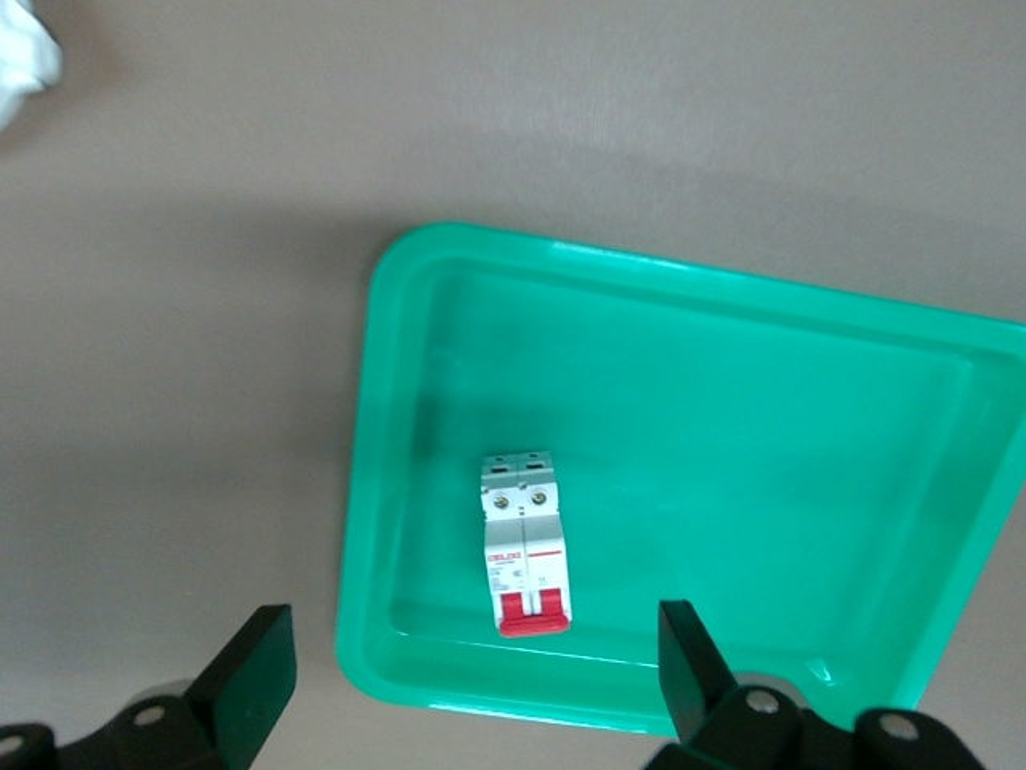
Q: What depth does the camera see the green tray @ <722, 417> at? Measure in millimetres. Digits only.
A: 323
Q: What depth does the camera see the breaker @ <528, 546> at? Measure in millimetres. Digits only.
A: 274
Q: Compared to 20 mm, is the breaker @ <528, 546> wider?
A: yes
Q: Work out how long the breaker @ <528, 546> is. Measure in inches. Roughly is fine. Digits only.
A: 3
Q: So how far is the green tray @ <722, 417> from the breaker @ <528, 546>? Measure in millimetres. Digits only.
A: 125
